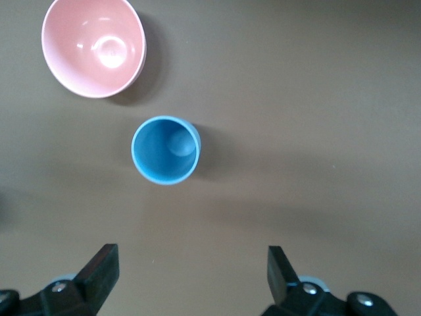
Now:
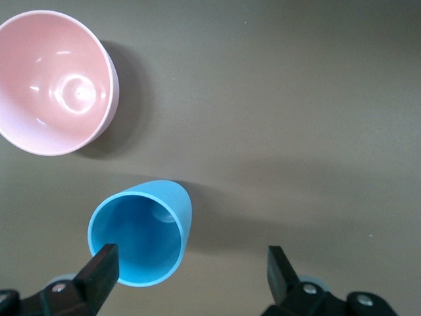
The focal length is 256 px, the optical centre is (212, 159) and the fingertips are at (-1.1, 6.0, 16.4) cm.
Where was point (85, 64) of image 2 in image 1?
[119, 29]
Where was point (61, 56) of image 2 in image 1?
[102, 22]
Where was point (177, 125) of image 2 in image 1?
[189, 80]
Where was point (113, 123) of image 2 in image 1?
[140, 76]
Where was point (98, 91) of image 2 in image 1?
[129, 50]
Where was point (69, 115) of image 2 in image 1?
[104, 69]
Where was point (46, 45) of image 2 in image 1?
[91, 11]
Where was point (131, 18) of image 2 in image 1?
out of view
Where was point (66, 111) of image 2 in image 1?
[102, 66]
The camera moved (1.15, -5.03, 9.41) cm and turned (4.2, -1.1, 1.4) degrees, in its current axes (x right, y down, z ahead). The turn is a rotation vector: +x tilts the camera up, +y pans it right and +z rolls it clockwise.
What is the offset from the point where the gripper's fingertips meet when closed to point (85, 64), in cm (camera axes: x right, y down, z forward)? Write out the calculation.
Match in image 1: (119, 29)
Lens distortion: small
Corrected for the turn = (119, 29) rotated by (-4.2, 1.1, -1.4) degrees = (125, 55)
Disparity in x = 125 - 85 = 40 px
Pixels from centre = 125 - 212 = -87 px
Depth = (focal length · move right - pixels from centre · move ahead) / disparity = (256 · 1.15 - (-87) · 9.41) / 40 = (294.4 - (-818.67)) / 40 = 1113.07 / 40 = 27.8 cm
Right of the camera ≈ -14.0 cm
Down from the camera ≈ -10.4 cm
From the fingertips = (right, down, depth) - fingertips = (-14.0, -10.4, 27.8) - (-1.1, 6.0, 16.4) = (-12.9, -16.4, 11.4) cm
Between the fingers? no
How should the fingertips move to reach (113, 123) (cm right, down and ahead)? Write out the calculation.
Match in image 1: (140, 76)
Lens distortion: small
Corrected for the turn = (140, 76) rotated by (-4.2, 1.1, -1.4) degrees = (145, 98)
Disparity in x = 145 - 113 = 32 px
Pixels from centre = 145 - 212 = -67 px
Depth = (focal length · move right - pixels from centre · move ahead) / disparity = (256 · 1.15 - (-67) · 9.41) / 32 = (294.4 - (-630.47)) / 32 = 924.87 / 32 = 28.9 cm
Right of the camera = (x - centre x) · depth / focal length = (113 - 212) · 28.9 / 256 = -11.2 cm
Down from the camera = (y - centre y) · depth / focal length = (123 - 159) · 28.9 / 256 = -4.1 cm
From the fingertips = (right, down, depth) - fingertips = (-11.2, -4.1, 28.9) - (-1.1, 6.0, 16.4) = (-10.1, -10.1, 12.5) cm
Between the fingers? no
